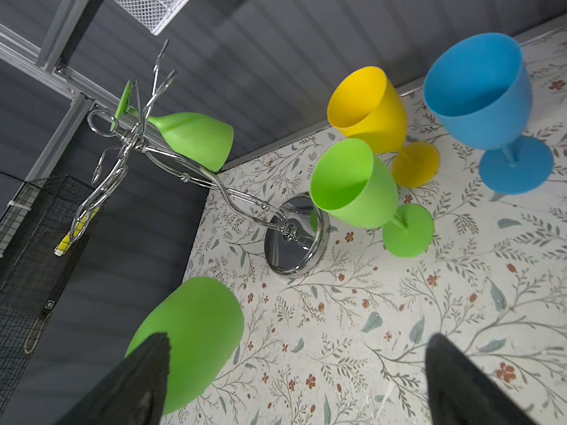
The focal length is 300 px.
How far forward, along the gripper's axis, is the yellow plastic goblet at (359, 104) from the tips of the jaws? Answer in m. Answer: around 0.344 m
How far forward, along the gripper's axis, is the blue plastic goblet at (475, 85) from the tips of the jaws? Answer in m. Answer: around 0.258 m
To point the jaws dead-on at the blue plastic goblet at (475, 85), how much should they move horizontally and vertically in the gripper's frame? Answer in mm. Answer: right: 191 mm, then up: 26 mm
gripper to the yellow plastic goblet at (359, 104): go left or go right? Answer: right
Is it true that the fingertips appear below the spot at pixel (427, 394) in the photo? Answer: no
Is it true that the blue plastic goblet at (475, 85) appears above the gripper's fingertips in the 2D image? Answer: yes
